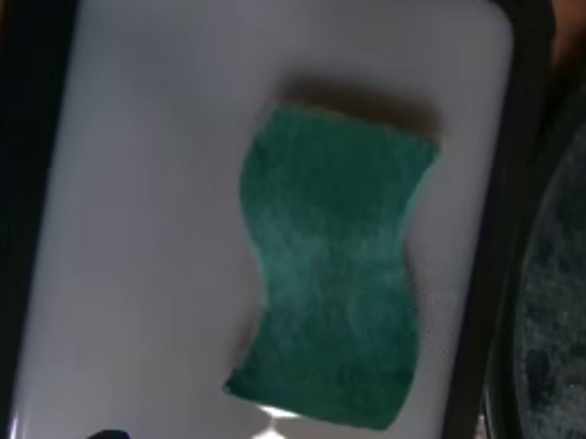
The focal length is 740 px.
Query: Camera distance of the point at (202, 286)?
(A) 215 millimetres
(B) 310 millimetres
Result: (B)
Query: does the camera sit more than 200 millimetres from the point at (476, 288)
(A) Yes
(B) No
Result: (A)
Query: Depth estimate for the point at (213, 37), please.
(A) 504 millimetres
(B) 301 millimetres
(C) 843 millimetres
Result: (B)
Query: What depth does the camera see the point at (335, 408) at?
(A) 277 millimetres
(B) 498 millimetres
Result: (A)
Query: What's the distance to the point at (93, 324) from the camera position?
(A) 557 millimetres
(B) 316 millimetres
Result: (B)
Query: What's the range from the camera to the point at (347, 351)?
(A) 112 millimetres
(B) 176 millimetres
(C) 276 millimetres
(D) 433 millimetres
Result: (C)
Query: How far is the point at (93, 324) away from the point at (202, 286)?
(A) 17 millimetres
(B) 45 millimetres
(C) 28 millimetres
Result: (B)
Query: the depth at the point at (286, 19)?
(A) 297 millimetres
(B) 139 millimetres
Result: (A)
